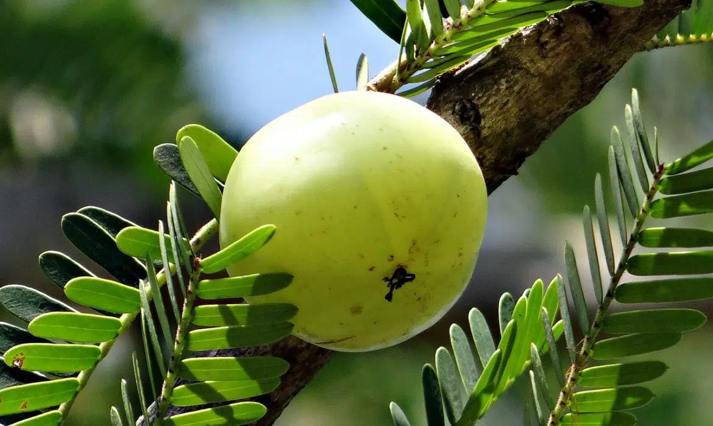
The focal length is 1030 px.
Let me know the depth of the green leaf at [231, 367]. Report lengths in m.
Somewhere near 0.131 meters.
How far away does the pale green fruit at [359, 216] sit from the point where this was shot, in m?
0.120 meters, roughly.
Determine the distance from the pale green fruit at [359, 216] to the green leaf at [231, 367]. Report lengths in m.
That's roughly 0.028 meters.
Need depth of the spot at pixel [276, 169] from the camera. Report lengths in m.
About 0.124 meters from the camera.
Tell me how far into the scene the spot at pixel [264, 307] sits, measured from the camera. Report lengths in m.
About 0.124 meters from the camera.
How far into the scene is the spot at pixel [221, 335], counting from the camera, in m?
Close to 0.128 meters.
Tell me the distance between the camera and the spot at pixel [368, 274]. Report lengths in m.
0.123 meters or so.
